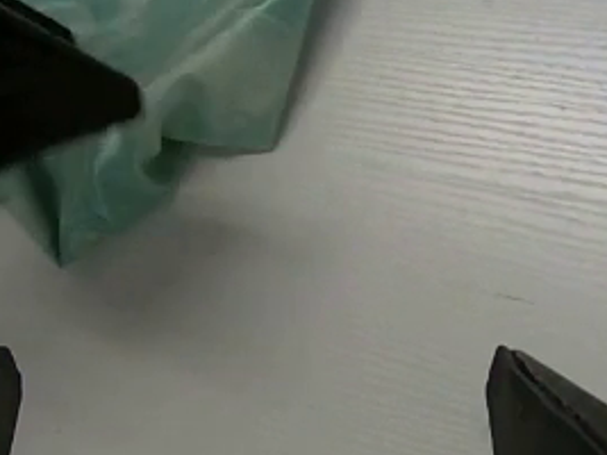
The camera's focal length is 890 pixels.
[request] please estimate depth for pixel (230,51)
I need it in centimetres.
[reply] 39.1 centimetres.
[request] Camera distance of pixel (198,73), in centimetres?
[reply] 39.3 centimetres.
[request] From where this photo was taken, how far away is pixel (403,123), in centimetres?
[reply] 39.2 centimetres.
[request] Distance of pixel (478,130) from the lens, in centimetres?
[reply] 38.0 centimetres.
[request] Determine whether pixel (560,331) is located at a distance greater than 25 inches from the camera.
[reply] No.
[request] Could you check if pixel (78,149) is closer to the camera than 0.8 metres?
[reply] Yes.
